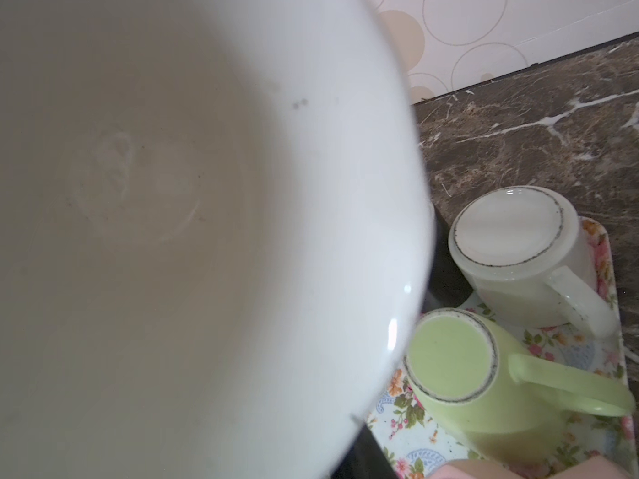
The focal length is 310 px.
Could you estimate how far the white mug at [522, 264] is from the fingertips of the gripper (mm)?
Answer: 210 mm.
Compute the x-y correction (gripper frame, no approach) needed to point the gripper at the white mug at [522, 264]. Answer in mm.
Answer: 170 mm right, 26 mm down.
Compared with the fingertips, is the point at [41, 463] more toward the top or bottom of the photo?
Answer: Bottom.
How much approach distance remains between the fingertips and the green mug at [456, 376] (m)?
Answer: 0.069 m.
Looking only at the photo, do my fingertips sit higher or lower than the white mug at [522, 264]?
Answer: Lower.
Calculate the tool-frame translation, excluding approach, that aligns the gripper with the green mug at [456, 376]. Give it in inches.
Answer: 4.3 in right, 2.7 in down.
